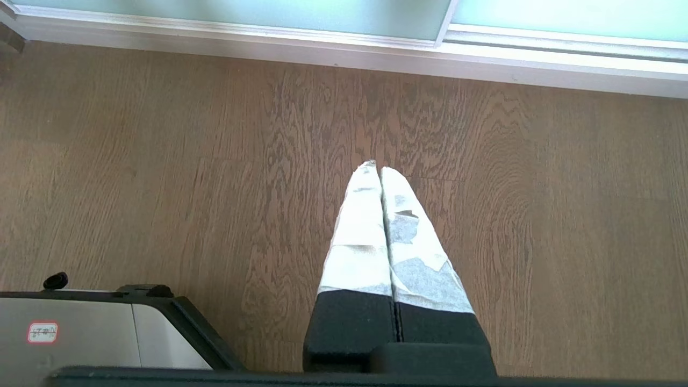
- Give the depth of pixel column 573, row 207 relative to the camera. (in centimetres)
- About 65 centimetres.
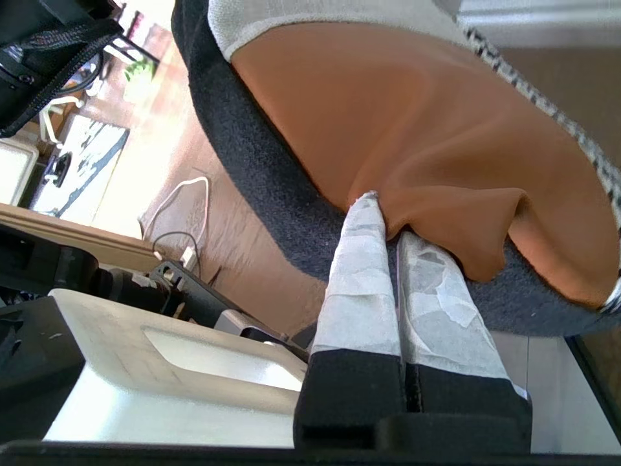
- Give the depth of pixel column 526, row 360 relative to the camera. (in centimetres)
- About 44 centimetres.
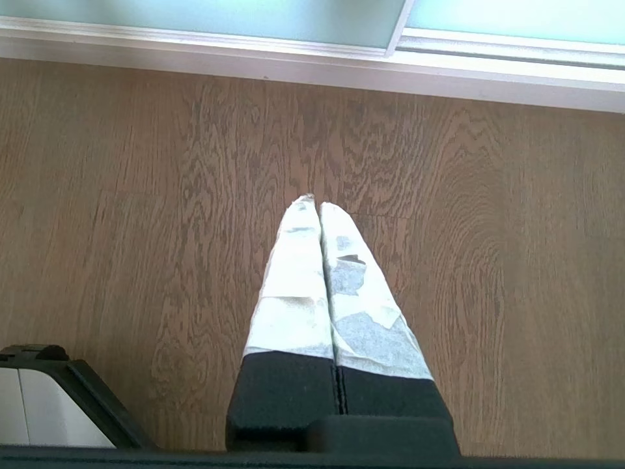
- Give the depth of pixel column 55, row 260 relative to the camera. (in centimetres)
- About 61 centimetres.
